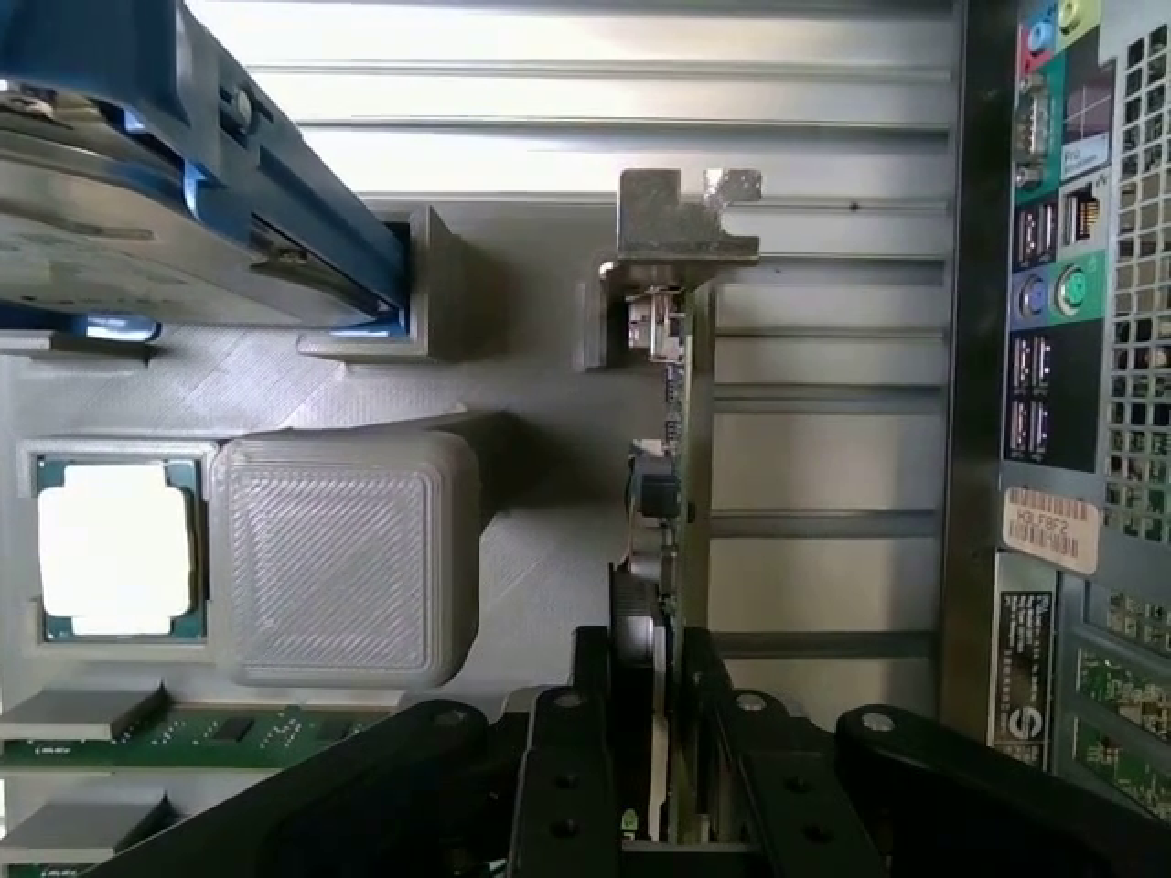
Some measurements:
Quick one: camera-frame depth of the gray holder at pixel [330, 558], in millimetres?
~77 millimetres
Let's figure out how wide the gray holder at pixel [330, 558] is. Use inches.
~1.1 inches
